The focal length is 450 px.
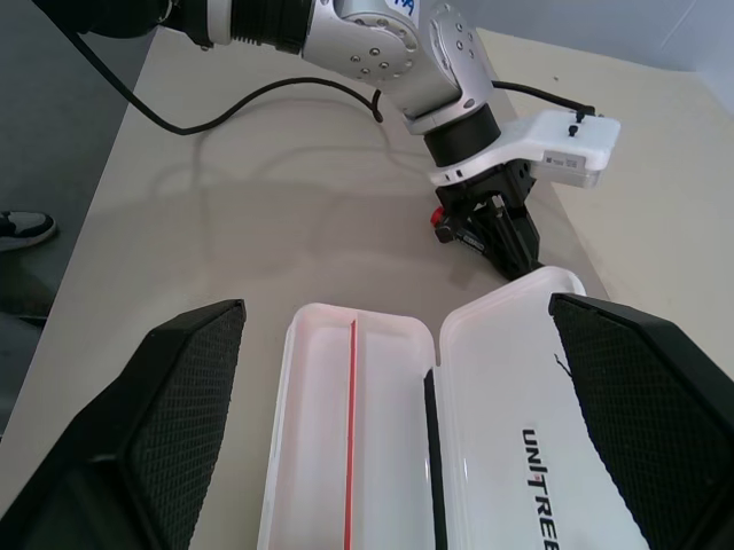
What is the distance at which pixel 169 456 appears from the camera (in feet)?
0.21

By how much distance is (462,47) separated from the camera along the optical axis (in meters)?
0.27

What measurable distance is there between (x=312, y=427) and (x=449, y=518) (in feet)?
0.27

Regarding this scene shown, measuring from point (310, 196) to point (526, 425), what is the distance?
220 mm

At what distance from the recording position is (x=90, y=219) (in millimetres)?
286

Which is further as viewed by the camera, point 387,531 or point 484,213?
point 484,213

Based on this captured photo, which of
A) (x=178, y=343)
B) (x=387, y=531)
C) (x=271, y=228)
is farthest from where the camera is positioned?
(x=271, y=228)

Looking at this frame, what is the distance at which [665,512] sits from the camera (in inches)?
2.56

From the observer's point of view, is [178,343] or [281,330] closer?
[178,343]

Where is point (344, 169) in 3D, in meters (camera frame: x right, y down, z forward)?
(-0.013, -0.085, 0.367)

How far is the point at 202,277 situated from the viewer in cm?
28.0

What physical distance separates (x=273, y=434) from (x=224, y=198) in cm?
17.0

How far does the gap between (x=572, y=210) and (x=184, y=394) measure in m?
0.42

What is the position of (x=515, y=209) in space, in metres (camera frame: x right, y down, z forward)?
(0.109, -0.046, 0.320)

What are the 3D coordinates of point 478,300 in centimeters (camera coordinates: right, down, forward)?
(6.4, 1.5, 24.7)

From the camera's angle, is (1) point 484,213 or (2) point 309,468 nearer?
(2) point 309,468

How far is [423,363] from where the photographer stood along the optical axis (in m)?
0.28

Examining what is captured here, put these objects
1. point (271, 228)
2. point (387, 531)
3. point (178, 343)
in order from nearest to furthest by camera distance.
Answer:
point (178, 343)
point (387, 531)
point (271, 228)

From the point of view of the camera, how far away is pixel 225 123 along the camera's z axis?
0.37 meters

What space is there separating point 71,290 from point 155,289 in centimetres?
4.5

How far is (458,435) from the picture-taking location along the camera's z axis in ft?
0.75

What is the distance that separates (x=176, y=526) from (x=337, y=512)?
175 millimetres

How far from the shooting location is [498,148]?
11.42 inches
